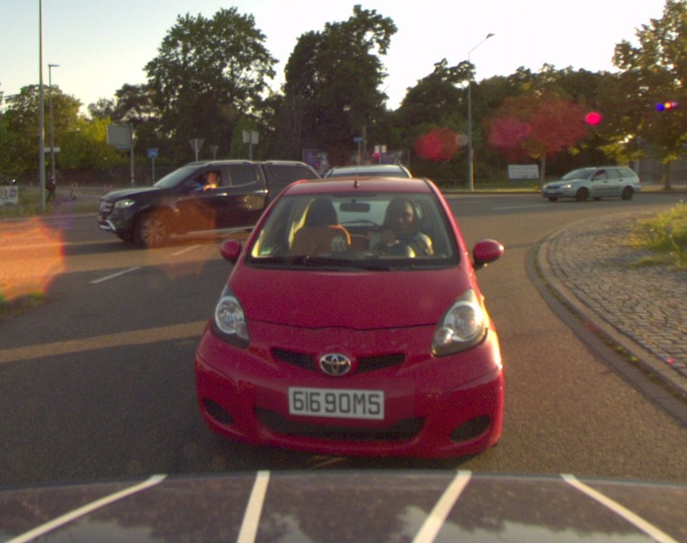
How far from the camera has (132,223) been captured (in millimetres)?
11440

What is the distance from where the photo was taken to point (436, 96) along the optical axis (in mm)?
68002

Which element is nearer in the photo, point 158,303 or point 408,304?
point 408,304

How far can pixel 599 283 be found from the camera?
322 inches

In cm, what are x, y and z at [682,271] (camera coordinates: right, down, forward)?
(449, -7, 885)

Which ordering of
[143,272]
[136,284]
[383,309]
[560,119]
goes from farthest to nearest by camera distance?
[560,119]
[143,272]
[136,284]
[383,309]

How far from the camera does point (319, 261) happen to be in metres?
4.81

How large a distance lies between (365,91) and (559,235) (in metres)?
35.7

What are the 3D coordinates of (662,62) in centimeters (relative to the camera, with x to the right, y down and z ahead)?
(2309, -1547, 4544)

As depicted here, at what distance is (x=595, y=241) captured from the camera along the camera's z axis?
12435 millimetres

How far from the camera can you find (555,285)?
8303 mm

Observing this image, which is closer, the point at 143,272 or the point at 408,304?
the point at 408,304

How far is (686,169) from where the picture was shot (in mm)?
66020

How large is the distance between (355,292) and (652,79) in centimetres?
4766

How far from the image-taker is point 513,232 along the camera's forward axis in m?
15.0

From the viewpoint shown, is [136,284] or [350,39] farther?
[350,39]

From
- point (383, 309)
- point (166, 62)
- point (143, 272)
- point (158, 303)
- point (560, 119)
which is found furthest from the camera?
point (166, 62)

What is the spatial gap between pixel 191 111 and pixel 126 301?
192 feet

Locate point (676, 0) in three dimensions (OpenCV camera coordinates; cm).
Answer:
(2312, -1909, 4282)

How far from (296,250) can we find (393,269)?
93 cm

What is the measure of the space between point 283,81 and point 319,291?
2518 inches

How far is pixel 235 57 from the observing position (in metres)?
63.4

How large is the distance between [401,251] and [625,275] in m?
5.33
